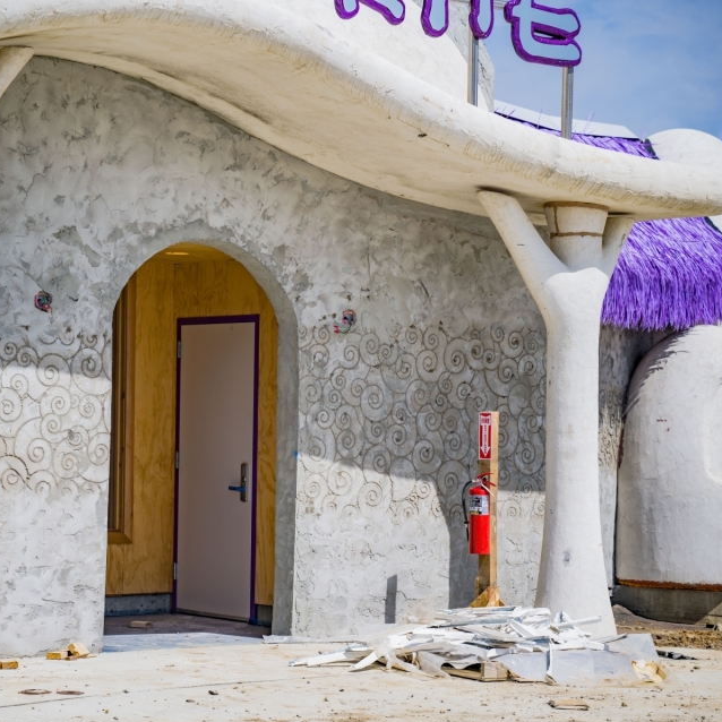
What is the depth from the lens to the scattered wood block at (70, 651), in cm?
802.3
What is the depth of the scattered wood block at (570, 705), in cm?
698.4
